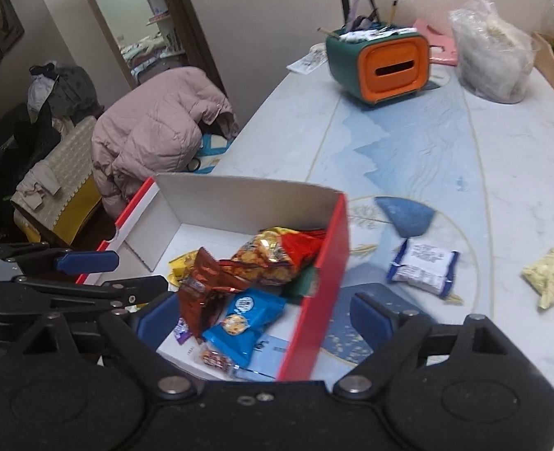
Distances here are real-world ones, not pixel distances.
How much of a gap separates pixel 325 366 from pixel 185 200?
0.964 ft

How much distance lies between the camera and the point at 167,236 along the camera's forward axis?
462 mm

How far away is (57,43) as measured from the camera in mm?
1285

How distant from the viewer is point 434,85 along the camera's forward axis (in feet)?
1.969

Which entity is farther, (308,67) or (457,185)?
(308,67)

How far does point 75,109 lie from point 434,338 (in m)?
2.011

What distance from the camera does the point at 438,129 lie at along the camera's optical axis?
0.499 m

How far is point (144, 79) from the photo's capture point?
2.724 meters

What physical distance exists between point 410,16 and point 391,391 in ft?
3.610

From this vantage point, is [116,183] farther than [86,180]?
No

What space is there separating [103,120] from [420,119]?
1.002 m

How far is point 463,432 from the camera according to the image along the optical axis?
38 millimetres

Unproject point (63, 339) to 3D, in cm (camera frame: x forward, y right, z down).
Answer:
(6.5, -5.9, 3.2)

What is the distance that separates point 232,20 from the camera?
3.266ft

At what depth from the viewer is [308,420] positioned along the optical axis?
0.048 meters

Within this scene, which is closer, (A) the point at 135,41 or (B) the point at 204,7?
(B) the point at 204,7

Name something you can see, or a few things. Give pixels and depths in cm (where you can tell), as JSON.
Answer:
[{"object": "blue packet", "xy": [243, 317], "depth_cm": 32.2}, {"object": "pale yellow packet", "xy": [552, 278]}, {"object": "brown-red cookie bag", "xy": [202, 286], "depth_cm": 33.3}, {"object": "red-and-white cardboard box", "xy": [330, 273]}, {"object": "white-and-blue packet", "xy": [422, 268], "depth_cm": 32.8}, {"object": "green-and-orange tissue box", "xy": [379, 64], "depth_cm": 50.4}]

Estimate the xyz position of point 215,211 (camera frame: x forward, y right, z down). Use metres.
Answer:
(0.427, -0.087, -0.020)
